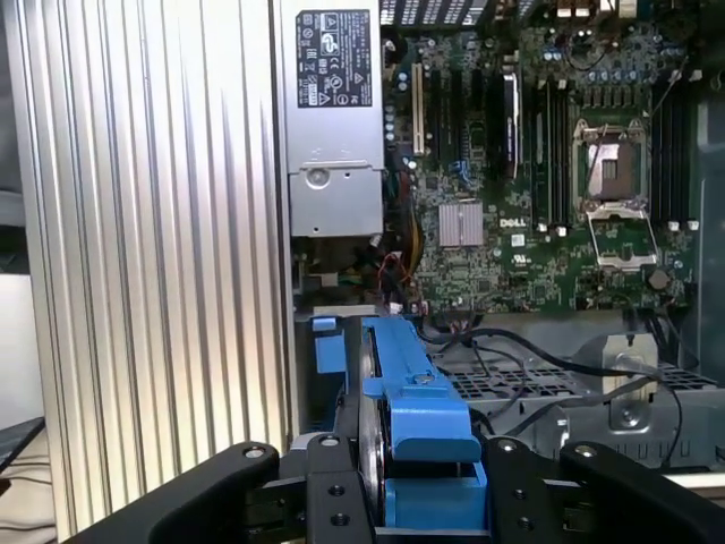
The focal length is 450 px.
Q1. The spot at (406, 305): less than 0.96 m from camera?
A1. Yes.

Q2. Let me know the depth of the spot at (67, 121). Roughly is fine.
A2. Close to 0.46 m.

Q3. How far does the camera sit from the spot at (638, 70)? Roughly is fine.
A3. 0.45 m.

Q4. Along the viewing direction, how far away is the spot at (348, 507)? Roughly is fine.
A4. The depth is 0.08 m.

Q5. Estimate how far from the lens the spot at (122, 493) is. Roughly is fine.
A5. Looks like 0.49 m.

